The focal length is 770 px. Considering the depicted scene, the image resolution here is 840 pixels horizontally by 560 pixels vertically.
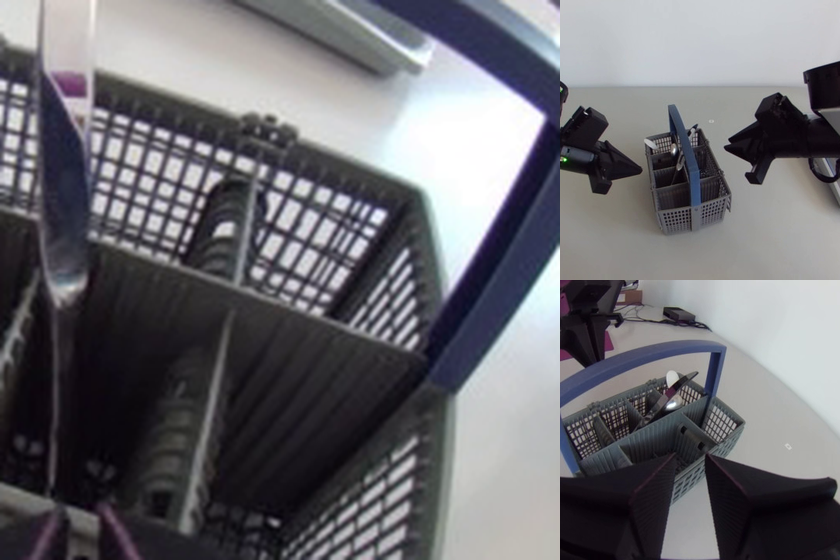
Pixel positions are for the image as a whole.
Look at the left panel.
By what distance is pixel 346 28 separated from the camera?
0.530 metres

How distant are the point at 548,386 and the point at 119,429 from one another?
26.3cm

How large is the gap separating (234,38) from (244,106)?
81 millimetres

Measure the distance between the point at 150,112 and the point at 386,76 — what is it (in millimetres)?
336

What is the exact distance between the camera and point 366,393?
0.722 ft

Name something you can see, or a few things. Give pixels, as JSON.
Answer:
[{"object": "upright knife", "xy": [69, 79]}]

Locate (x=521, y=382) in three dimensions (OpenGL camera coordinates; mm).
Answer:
(133, -53, -400)

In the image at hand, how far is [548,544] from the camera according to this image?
0.338m

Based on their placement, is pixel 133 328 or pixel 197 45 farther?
pixel 197 45

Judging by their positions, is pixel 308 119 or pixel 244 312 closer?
pixel 244 312

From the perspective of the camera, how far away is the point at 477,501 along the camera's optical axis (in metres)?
0.337

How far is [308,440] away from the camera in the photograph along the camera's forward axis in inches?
9.38

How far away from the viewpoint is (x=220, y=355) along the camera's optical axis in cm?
20.8

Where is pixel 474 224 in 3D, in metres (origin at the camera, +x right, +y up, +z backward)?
(0.125, 0.035, -0.477)

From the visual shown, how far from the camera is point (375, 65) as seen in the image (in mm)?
547

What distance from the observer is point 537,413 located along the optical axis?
0.390 m

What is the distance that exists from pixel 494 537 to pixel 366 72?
0.350m
